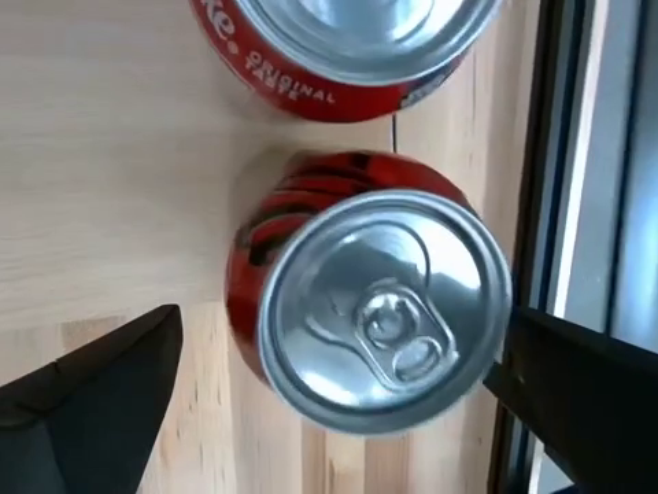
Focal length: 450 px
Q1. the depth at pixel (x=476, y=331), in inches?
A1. 3.9 inches

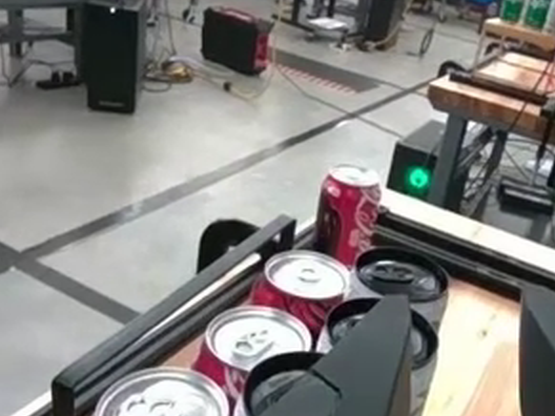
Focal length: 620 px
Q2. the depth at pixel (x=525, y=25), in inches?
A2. 76.9 inches

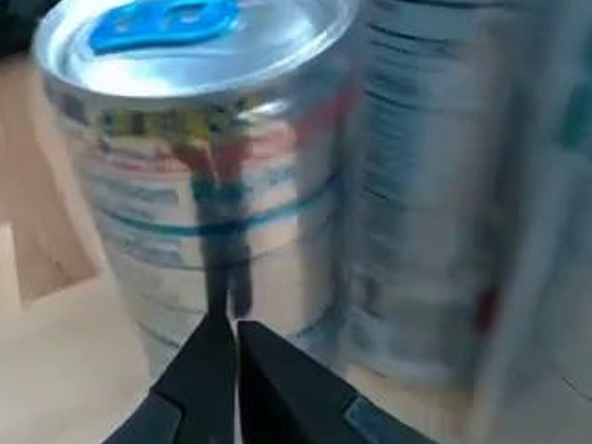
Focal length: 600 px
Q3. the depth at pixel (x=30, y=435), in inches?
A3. 7.3 inches

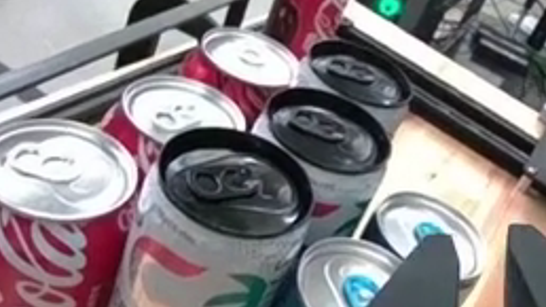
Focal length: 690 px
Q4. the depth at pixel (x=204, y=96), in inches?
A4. 13.1 inches

